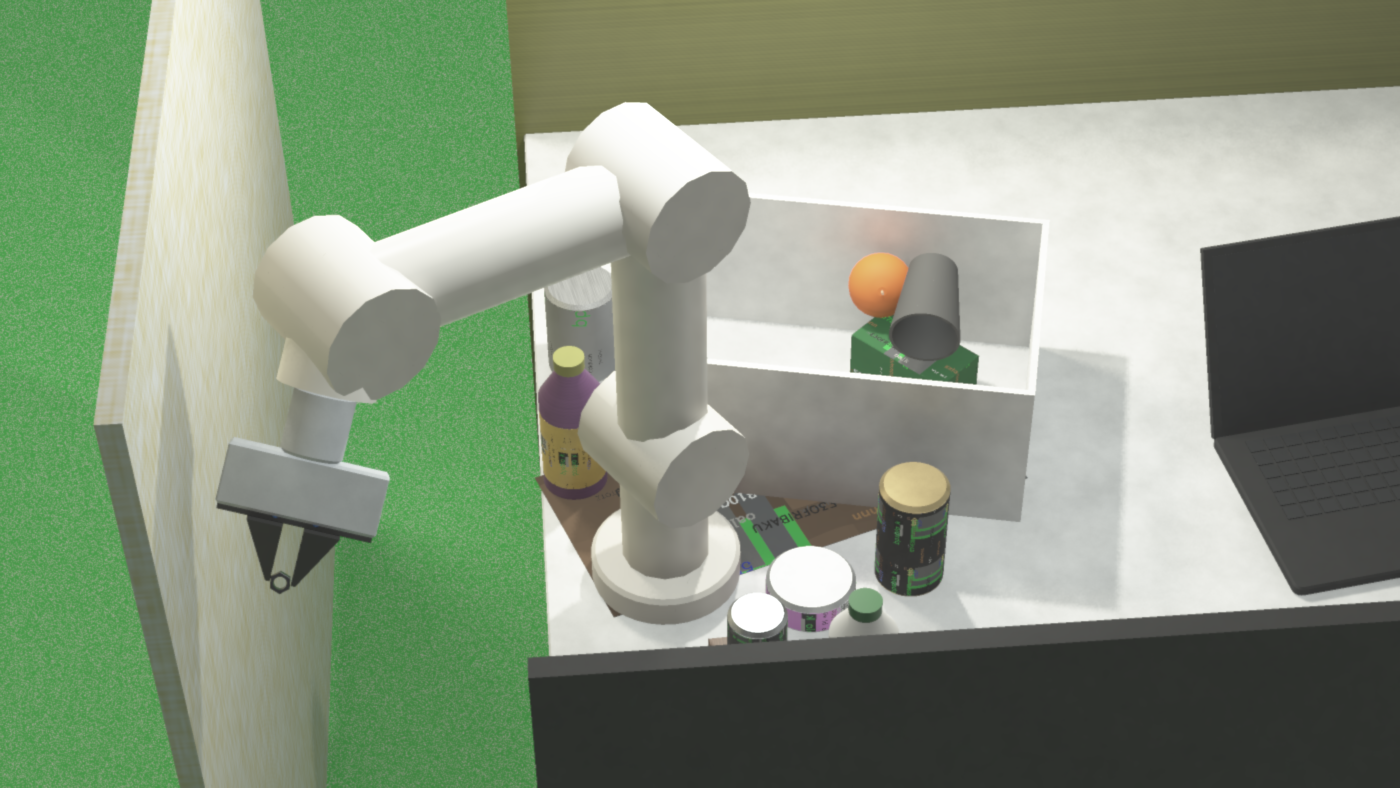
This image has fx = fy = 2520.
Q: How much distance separates the camera from the bottle @ (x=563, y=426)? A rough figure will do. Answer in a sentence.
A: It's about 2.4 m away.
Q: Give me the depth of the spot at (x=1140, y=21). A rough figure will do. Answer in a sentence.
A: I'd say 2.9 m.
Q: For this image, is the can @ (x=811, y=586) less than 5 m away from the camera? Answer yes or no.
A: yes
Q: Estimate the real-world distance between the cup @ (x=928, y=310) and the can @ (x=811, y=586). A rough figure will do. Answer in a sentence.
A: My estimate is 0.3 m.
Q: What depth would a depth sensor at the camera report for the cup @ (x=928, y=310)? A rough figure will do. Tell me briefly.
A: Roughly 2.5 m from the viewpoint.
Q: Distance, the bottle @ (x=563, y=426) to the spot at (x=1140, y=21)? A rough figure will do. Tell me briefly.
A: About 0.9 m apart.
Q: Using depth, how far is the spot at (x=609, y=386) from the spot at (x=1241, y=391)? A rough figure will do. Tell me briefly.
A: Just about 0.7 m.
